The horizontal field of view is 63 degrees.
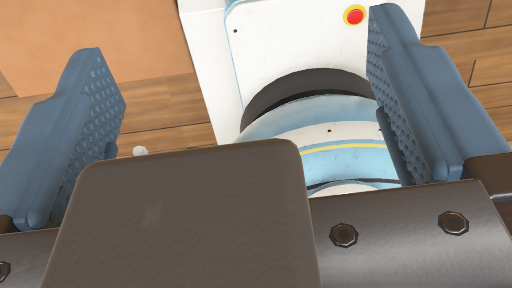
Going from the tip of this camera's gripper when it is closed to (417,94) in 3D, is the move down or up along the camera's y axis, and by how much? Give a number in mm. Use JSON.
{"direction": "down", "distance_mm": 19}

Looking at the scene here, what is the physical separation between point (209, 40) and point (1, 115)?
75.8 cm

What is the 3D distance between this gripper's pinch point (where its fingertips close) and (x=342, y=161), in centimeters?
51.7

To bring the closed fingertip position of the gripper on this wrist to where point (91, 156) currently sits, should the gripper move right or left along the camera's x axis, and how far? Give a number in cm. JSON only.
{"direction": "left", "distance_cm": 4.5}

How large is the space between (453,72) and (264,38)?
2.653 ft

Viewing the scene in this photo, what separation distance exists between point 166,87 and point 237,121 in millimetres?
251

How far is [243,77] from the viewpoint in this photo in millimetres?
960

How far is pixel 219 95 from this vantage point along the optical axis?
3.541 feet

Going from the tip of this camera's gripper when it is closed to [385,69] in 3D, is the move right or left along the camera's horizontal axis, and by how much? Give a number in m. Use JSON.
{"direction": "right", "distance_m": 0.044}

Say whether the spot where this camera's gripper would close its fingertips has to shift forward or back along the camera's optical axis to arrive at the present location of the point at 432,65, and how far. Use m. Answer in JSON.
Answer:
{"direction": "back", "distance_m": 0.043}

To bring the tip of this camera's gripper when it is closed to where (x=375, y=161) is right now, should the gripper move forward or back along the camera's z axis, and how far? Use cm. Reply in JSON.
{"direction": "forward", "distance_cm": 49.3}

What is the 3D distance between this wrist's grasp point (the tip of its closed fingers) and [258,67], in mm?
800

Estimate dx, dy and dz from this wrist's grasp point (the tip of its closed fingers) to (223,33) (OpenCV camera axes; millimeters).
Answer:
(-68, -222, 799)

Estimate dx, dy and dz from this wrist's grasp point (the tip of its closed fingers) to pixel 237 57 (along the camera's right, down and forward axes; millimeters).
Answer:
(-34, -160, 766)

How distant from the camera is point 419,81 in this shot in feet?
0.360

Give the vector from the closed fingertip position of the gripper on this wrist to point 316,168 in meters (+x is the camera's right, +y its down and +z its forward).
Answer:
(0.101, 0.070, 0.494)

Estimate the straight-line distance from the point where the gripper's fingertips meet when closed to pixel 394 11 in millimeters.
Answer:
57

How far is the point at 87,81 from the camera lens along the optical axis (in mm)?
136

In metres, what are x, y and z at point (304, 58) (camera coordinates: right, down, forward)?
(0.108, -0.191, 0.930)

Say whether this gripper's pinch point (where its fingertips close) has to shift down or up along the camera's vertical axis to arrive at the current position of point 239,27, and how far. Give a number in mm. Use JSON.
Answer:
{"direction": "up", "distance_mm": 212}
